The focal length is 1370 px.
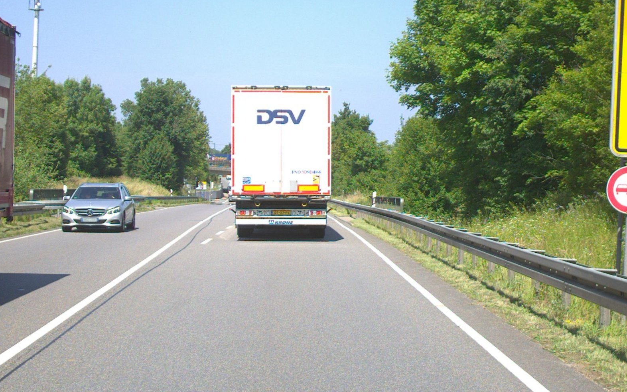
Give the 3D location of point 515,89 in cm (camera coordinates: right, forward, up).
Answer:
(644, 4375, 339)

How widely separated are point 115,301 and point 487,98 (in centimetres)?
3003

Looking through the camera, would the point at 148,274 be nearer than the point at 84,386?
No

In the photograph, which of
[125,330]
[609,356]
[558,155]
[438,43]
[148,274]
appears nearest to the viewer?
[609,356]

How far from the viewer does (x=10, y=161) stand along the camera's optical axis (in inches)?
721

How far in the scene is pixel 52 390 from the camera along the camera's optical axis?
32.1 ft

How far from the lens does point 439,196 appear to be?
74.4 m

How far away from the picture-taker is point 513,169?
148 ft

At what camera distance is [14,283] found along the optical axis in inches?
780

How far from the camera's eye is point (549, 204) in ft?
140

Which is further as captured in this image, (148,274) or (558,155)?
(558,155)

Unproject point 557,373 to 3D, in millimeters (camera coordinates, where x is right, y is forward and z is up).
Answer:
(1984, 11152, -1439)

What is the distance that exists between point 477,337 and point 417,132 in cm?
6386

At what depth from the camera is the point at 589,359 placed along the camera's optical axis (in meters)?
12.2

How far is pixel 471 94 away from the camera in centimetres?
4784

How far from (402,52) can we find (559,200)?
51.9 ft

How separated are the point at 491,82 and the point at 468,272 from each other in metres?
28.6

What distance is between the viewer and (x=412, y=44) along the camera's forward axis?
5399 cm

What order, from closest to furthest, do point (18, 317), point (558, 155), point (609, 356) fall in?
point (609, 356) < point (18, 317) < point (558, 155)

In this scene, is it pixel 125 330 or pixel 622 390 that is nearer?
pixel 622 390

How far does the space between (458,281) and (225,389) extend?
38.5 feet

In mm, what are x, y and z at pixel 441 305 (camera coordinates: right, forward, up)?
(1620, 17328, -1373)

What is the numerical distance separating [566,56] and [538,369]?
1158 inches
